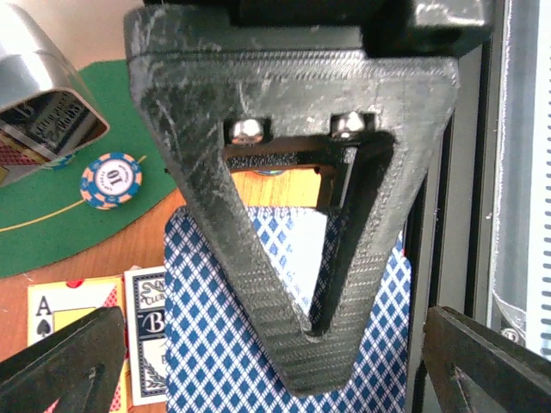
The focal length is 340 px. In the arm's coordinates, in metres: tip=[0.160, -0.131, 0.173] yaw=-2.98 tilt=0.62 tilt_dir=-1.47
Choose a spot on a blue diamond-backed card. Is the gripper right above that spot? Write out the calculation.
Blue diamond-backed card: at (219, 369)
Going straight down, the gripper lands at: (274, 329)
Error right in the image ~ -0.013 m
Error up in the image ~ -0.008 m
Image right, in the arm's axes = (cos(yaw), sin(yaw)) = (cos(-2.98), sin(-2.98)) = (-0.987, -0.161)
Image up, in the arm's axes = (-sin(yaw), cos(yaw)) = (0.161, -0.987)
Move = error right * image right + error up * image up = -0.013 * (-0.987, -0.161) + (-0.008) * (0.161, -0.987) = (0.012, 0.010) m
Goal = tip + move = (0.160, -0.131) + (0.012, 0.010) = (0.172, -0.121) m
Length of the move = sqrt(0.012**2 + 0.010**2) = 0.016 m
Lined up (within 0.02 m)? 0.016 < 0.02, so yes
